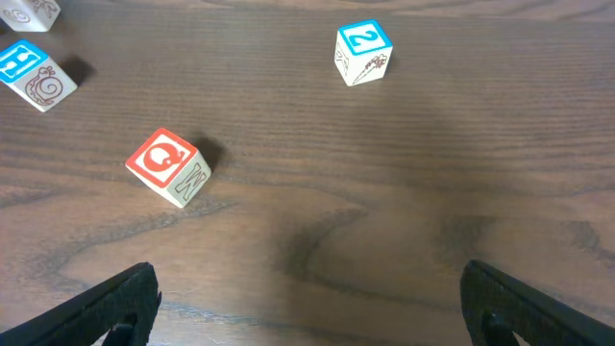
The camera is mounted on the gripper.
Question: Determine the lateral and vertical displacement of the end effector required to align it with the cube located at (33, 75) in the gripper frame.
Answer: 7.1 in left, 1.7 in up

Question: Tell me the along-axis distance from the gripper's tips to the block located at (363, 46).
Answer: 6.0 in

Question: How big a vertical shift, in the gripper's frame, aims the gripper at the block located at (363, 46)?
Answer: 2.4 in up

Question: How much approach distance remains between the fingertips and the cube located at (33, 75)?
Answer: 5.5 in

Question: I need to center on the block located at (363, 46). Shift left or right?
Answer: right

